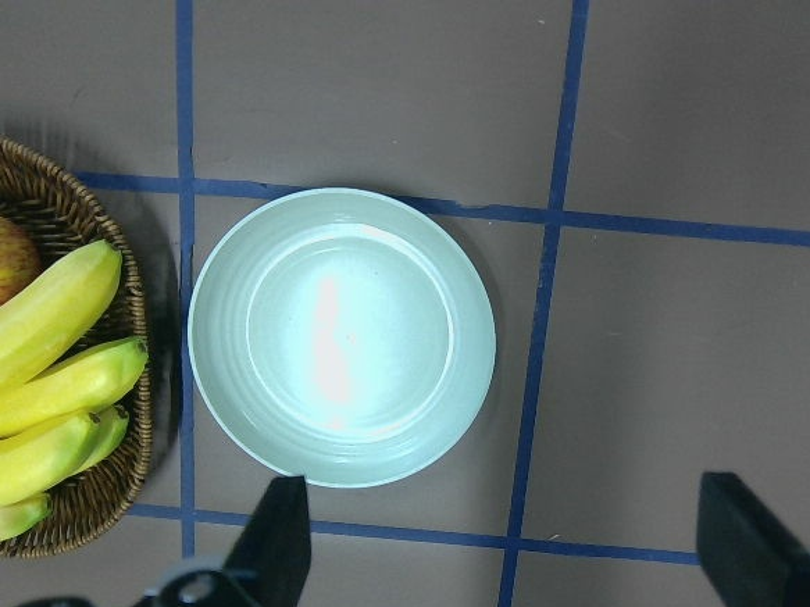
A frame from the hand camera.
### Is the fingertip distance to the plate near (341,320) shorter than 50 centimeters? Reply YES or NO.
YES.

